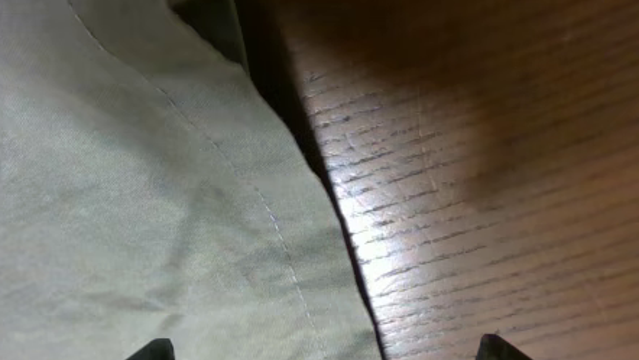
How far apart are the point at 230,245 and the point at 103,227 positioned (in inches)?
1.36

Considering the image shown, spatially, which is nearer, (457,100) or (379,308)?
(457,100)

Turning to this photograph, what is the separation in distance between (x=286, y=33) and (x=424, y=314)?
0.282ft

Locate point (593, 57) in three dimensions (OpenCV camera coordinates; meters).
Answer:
(0.059, -0.026, 0.101)

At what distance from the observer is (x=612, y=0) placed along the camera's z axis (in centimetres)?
9.7

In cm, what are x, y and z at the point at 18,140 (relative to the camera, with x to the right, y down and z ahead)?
(-7.4, -1.0, 11.6)

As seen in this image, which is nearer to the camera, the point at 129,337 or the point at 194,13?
the point at 194,13

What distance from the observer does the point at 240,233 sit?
0.407 ft

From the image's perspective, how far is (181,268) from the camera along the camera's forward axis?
5.11 inches

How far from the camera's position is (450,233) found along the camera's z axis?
122 millimetres

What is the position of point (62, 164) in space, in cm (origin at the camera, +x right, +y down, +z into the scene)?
(-6.4, -0.4, 11.8)

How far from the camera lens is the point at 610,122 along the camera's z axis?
0.107m

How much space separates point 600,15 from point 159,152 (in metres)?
0.102

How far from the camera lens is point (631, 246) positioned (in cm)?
12.1

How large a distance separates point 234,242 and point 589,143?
0.091m

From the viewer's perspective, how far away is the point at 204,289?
5.23 inches

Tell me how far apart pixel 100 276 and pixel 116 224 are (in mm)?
20

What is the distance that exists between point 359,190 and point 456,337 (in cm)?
5.8

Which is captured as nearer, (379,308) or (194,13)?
(194,13)

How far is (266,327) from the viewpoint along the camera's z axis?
5.41 inches

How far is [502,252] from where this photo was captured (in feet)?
0.406
